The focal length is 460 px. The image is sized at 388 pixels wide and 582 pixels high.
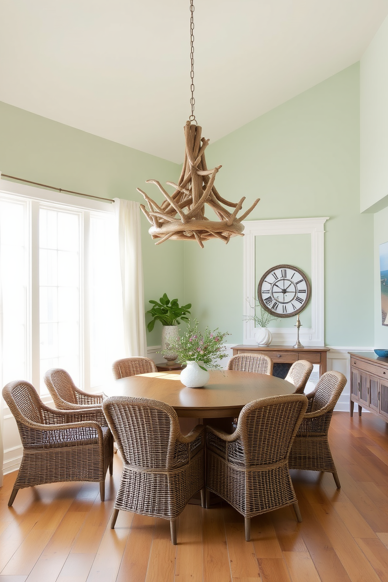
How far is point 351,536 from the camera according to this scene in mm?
2819

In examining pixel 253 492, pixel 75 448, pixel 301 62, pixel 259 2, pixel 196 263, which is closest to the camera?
pixel 253 492

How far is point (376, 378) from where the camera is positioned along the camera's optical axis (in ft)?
16.8

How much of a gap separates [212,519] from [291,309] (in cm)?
372

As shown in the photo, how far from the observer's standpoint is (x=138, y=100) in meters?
4.99

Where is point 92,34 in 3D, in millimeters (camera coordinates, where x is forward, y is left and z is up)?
(3865, 836, 2110)

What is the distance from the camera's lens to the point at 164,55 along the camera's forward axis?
442 centimetres

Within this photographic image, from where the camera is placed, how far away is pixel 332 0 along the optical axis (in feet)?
15.0

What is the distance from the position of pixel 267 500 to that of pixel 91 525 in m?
1.14

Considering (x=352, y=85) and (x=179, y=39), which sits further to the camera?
(x=352, y=85)

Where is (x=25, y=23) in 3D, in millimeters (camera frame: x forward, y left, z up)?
(3511, 1262, 1999)

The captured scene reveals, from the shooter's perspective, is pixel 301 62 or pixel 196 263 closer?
pixel 301 62

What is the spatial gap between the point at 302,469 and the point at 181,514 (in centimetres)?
101

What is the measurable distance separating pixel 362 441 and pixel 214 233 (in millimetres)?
3011

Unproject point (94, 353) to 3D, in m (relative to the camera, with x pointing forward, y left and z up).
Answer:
(5.16, 1.11, -0.70)

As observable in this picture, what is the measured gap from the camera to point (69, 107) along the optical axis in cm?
461

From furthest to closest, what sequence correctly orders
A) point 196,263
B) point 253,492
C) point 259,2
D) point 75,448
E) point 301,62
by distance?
1. point 196,263
2. point 301,62
3. point 259,2
4. point 75,448
5. point 253,492

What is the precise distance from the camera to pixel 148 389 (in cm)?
348

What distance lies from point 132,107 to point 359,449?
4229 mm

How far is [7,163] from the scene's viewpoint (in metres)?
4.16

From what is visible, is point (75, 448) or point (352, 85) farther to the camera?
point (352, 85)

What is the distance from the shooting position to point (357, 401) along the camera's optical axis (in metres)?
5.78

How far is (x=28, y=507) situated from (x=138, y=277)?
2.85m
